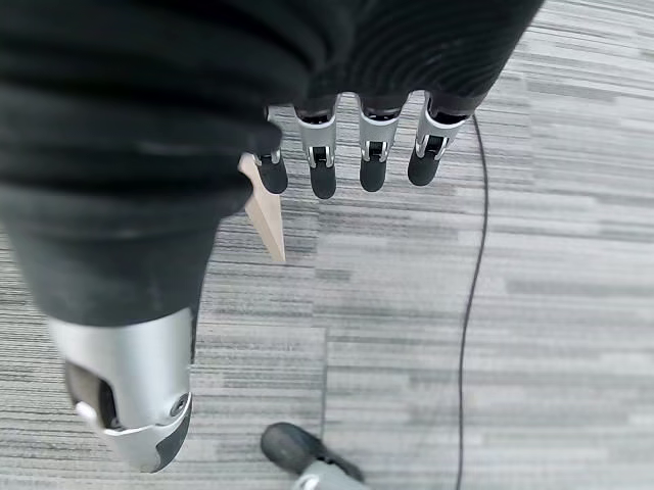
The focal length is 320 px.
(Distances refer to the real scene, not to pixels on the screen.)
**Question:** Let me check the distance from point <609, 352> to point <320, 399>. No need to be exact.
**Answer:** About 549 mm.

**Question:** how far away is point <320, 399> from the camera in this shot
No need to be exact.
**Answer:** About 554 mm.

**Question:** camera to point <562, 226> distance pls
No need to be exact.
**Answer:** About 652 mm.

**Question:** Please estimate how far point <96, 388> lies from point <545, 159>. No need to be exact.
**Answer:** About 849 mm.

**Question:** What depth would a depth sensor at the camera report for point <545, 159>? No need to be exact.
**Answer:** About 681 mm.

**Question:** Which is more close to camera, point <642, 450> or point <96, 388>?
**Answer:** Point <96, 388>.

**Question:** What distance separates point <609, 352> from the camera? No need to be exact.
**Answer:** About 602 mm.

